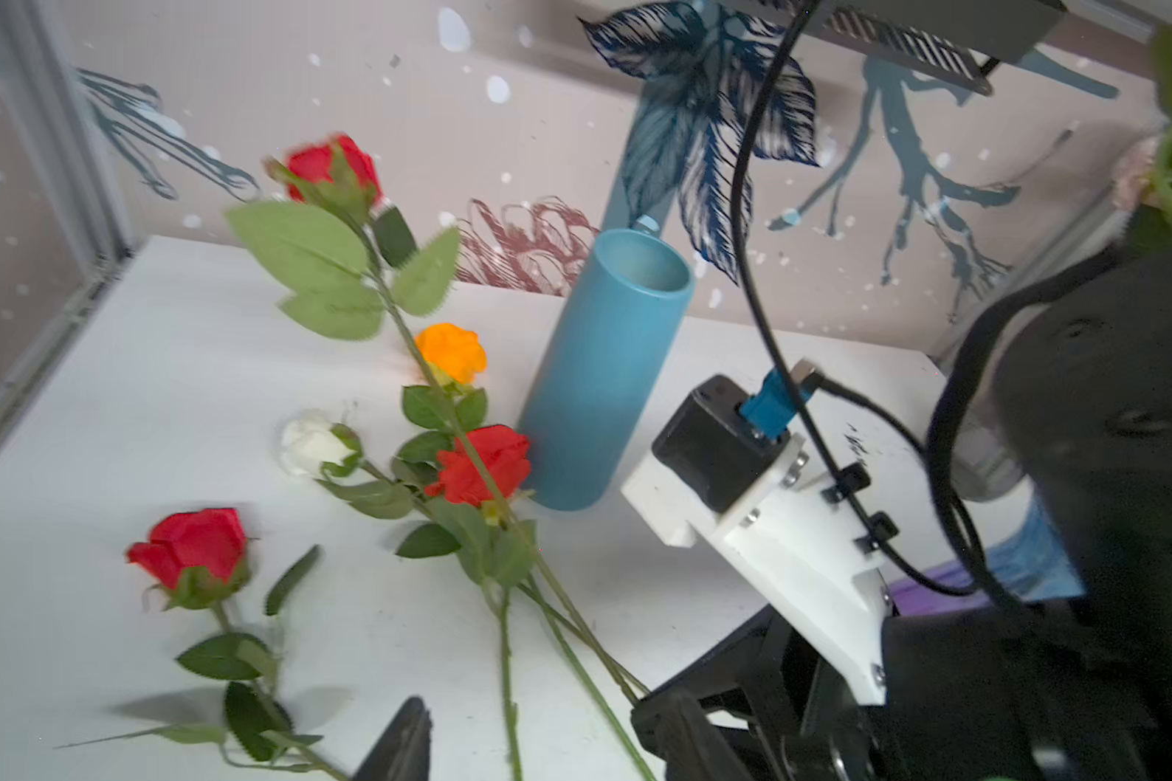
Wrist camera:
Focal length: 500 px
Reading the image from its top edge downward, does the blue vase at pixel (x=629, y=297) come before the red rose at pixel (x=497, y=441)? yes
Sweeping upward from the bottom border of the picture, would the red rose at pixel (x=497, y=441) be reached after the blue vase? no
